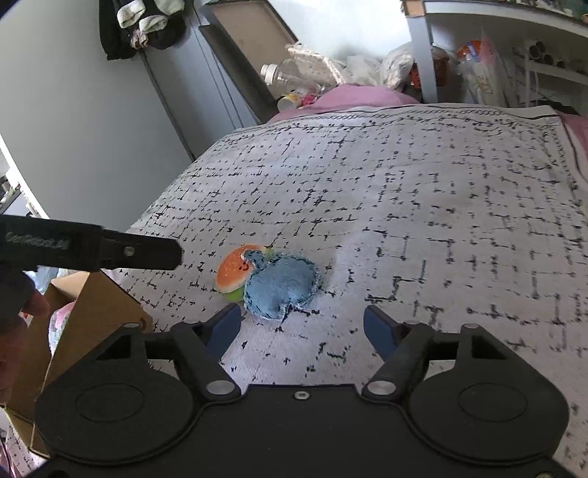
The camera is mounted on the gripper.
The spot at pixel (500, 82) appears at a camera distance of 21 in.
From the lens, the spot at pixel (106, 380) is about 2 in away.
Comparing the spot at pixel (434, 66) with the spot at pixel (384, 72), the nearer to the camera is the spot at pixel (434, 66).
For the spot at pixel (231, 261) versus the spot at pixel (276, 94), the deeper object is the spot at pixel (276, 94).
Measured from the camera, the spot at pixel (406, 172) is 12 in away.
